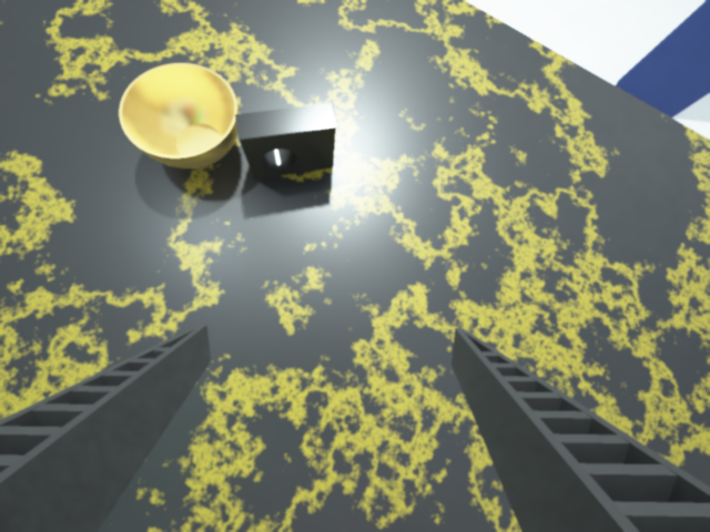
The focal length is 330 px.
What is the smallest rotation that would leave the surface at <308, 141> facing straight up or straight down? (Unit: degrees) 90
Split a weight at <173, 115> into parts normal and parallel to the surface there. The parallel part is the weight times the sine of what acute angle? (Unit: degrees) 48
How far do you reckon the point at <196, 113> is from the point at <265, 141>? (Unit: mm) 123
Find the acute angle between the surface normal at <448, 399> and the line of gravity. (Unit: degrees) 0
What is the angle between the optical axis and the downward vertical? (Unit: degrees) 16
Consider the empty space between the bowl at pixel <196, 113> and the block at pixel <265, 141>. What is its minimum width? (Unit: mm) 5
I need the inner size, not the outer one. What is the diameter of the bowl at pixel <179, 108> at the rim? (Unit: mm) 102
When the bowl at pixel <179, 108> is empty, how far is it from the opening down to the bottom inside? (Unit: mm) 52
